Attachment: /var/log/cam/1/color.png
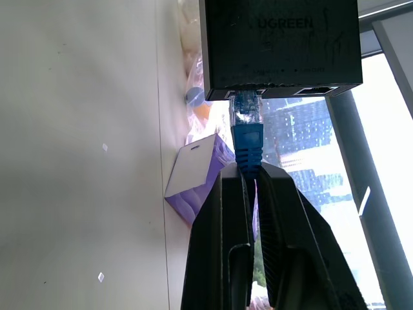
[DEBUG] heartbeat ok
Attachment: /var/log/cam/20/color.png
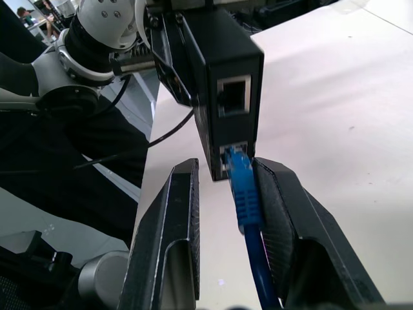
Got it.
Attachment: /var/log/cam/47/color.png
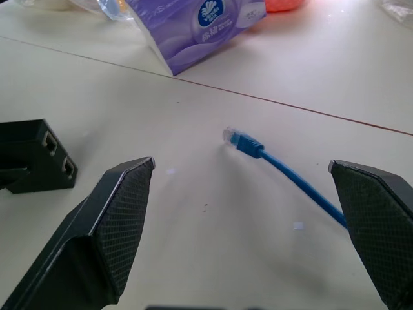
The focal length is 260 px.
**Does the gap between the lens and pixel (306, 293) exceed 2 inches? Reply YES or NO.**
YES

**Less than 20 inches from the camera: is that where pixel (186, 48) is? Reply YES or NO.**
YES

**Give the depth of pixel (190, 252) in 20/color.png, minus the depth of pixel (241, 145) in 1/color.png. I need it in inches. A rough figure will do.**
-1 inch

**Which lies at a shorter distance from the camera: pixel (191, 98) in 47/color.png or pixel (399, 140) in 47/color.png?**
pixel (399, 140) in 47/color.png

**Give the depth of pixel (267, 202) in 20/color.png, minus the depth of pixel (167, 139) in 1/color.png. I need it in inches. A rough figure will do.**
-10 inches

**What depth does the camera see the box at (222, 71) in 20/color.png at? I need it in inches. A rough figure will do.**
3 inches

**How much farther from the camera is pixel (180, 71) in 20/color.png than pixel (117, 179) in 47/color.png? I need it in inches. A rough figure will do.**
1 inch

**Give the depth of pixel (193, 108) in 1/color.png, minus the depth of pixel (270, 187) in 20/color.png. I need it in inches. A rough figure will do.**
15 inches

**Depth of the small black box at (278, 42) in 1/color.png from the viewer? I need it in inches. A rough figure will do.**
3 inches

